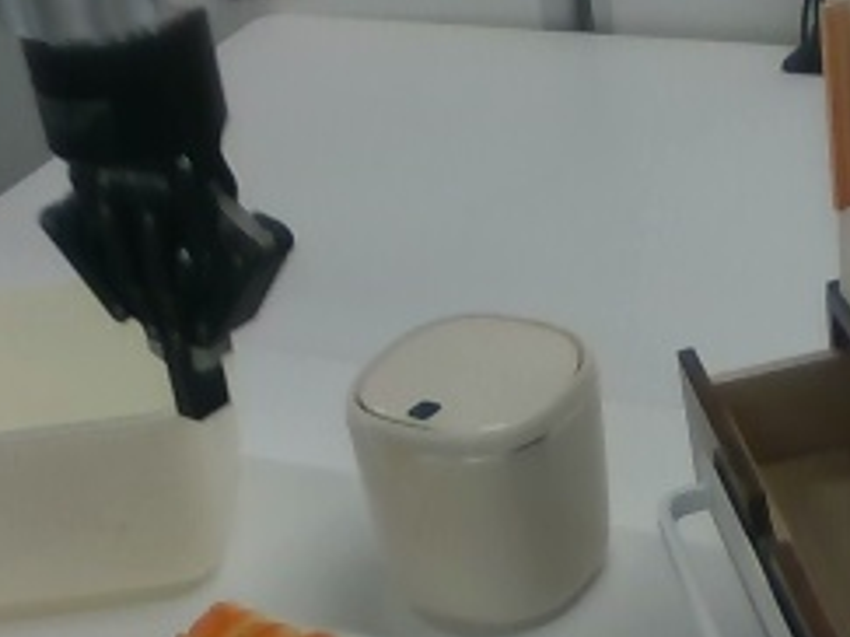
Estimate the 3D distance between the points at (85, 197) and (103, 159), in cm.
6.0
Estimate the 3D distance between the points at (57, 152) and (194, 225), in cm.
6.1
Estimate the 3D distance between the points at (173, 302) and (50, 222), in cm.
7.0
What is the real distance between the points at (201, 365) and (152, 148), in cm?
10.9
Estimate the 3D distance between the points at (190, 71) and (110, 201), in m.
0.073
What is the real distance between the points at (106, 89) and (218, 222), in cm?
7.1
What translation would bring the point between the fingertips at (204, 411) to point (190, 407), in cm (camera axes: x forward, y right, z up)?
-1.3, -0.4, 0.1
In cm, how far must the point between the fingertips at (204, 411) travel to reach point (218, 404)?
1.5
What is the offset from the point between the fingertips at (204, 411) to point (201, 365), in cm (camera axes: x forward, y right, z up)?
-2.4, 0.2, 1.8
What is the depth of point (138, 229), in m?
0.871
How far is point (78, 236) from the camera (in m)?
0.913
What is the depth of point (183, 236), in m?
0.869
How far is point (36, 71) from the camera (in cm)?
83.6
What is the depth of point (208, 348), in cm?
90.7
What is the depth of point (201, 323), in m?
0.888
